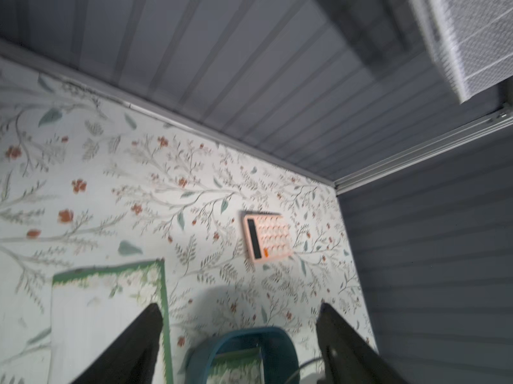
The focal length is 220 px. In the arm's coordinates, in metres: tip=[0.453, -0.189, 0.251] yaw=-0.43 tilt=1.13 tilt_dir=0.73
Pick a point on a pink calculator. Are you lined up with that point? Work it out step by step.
Pink calculator: at (267, 228)
Spot straight below the gripper: (111, 318)
Gap right in the image ~ 0.252 m
Gap up in the image ~ 0.154 m
Image right, in the arm's axes = (cos(yaw), sin(yaw)) = (cos(-0.43), sin(-0.43)) = (0.909, -0.417)
Image up, in the arm's axes = (-sin(yaw), cos(yaw)) = (0.417, 0.909)
Move = gap right * image right + gap up * image up = 0.252 * (0.909, -0.417) + 0.154 * (0.417, 0.909) = (0.293, 0.035) m
New position = tip + move = (0.453, -0.189) + (0.293, 0.035) = (0.746, -0.154) m
Length of the move = sqrt(0.293**2 + 0.035**2) = 0.295 m
Lined up (within 0.02 m)? 0.295 >= 0.02, so no
